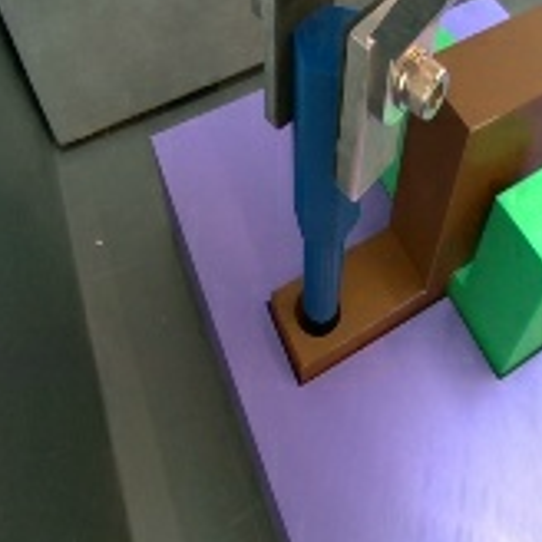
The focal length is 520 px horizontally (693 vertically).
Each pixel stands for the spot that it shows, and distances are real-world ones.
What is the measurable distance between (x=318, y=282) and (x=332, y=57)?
3.02 inches

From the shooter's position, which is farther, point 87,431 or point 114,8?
point 114,8

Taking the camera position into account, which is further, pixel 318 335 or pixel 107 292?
pixel 107 292

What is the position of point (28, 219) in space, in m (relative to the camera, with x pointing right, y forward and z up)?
(-0.127, 0.275, 0.020)

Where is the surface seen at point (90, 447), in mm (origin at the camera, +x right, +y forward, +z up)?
(-82, 242, -60)

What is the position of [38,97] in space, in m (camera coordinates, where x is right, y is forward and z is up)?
(-0.151, 0.337, 0.085)

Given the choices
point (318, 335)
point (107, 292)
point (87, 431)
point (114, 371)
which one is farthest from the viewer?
point (107, 292)

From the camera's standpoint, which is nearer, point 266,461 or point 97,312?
point 266,461

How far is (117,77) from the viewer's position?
348 mm

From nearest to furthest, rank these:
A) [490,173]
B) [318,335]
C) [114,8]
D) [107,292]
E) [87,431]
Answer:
[490,173], [318,335], [87,431], [107,292], [114,8]

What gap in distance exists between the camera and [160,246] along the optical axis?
0.31 m

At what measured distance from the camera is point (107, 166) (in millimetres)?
342

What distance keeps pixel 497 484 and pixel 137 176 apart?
24.9cm

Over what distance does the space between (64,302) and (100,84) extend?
0.417 ft

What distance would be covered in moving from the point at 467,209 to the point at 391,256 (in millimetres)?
43

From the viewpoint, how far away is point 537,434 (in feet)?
0.65

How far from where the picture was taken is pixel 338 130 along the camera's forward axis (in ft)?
0.44

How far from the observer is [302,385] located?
212 millimetres

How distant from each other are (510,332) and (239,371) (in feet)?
0.35

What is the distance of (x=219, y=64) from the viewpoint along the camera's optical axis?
0.36m

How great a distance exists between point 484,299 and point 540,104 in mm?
62

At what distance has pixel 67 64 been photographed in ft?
1.11

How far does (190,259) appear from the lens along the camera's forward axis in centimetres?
24.9
